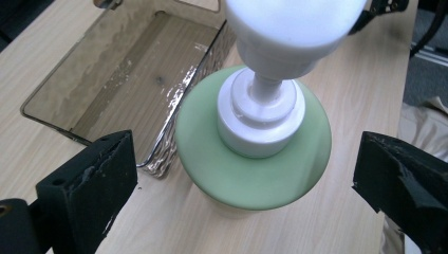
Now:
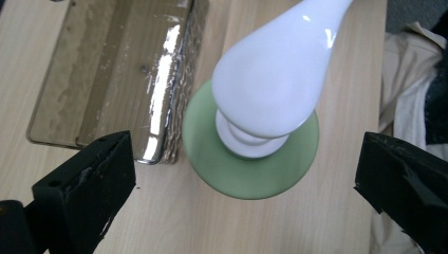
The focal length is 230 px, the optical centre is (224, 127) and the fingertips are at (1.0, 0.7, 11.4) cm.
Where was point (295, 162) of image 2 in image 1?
[301, 170]
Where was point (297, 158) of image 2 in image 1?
[302, 169]
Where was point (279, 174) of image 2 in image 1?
[281, 180]
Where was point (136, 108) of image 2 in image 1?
[141, 114]
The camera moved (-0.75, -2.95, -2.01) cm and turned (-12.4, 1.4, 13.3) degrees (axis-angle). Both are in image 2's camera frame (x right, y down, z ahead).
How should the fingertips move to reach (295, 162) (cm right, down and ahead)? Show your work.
Match in image 1: (301, 170)
Lens distortion: small
With the camera's turn undone = (301, 170) rotated by (12.4, -1.4, -13.3) degrees = (296, 102)
Disparity in y = 102 − 162 = -60 px
Pixels from centre = 102 − 127 = -25 px
Depth = (focal length × move down − pixels from centre × move ahead) / disparity = (230 × (-2.95) − (-25) × (-2.01)) / (-60) = (-678.5 − 50.25) / (-60) = -728.75 / (-60) = 12.1 cm
Right of the camera = (x − centre x) × depth / focal length = (295 − 224) × 12.1 / 230 = 3.7 cm
Down from the camera = (y − centre y) × depth / focal length = (162 − 127) × 12.1 / 230 = 1.8 cm
From the fingertips = (right, down, depth) − fingertips = (3.7, 1.8, 12.1) − (1.0, 0.7, 11.4) = (2.7, 1.1, 0.7) cm
Would closing now pinch that exact spot? maybe
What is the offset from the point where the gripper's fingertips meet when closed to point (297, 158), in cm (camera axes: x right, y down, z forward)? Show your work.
Match in image 1: (302, 169)
Lens distortion: small
With the camera's turn undone = (302, 169) rotated by (12.4, -1.4, -13.3) degrees = (297, 101)
Disparity in y = 101 − 158 = -57 px
Pixels from centre = 101 − 127 = -26 px
Depth = (focal length × move down − pixels from centre × move ahead) / disparity = (230 × (-2.95) − (-26) × (-2.01)) / (-57) = (-678.5 − 52.26) / (-57) = -730.76 / (-57) = 12.8 cm
Right of the camera = (x − centre x) × depth / focal length = (297 − 224) × 12.8 / 230 = 4.1 cm
Down from the camera = (y − centre y) × depth / focal length = (158 − 127) × 12.8 / 230 = 1.7 cm
From the fingertips = (right, down, depth) − fingertips = (4.1, 1.7, 12.8) − (1.0, 0.7, 11.4) = (3.1, 1.0, 1.4) cm
Would closing now pinch that exact spot? maybe
